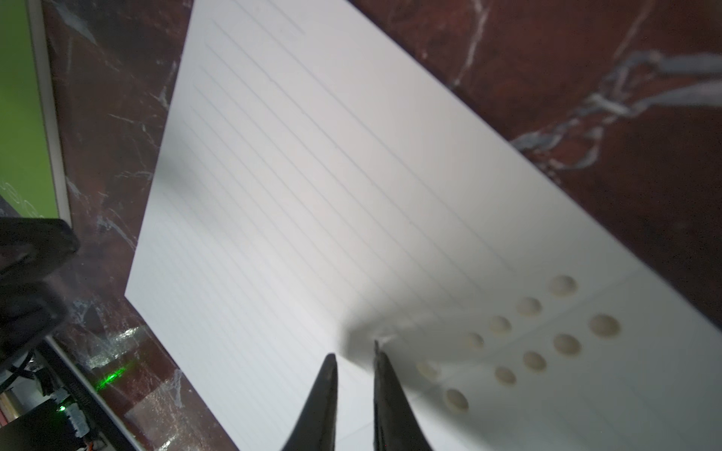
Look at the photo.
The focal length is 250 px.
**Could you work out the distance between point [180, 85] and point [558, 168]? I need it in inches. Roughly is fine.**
5 in

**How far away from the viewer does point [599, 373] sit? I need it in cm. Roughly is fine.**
7 cm

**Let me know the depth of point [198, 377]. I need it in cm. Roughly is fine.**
17 cm

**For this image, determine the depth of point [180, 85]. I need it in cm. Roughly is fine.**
11 cm

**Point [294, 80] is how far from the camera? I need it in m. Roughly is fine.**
0.08 m

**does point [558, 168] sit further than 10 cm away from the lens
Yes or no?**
no

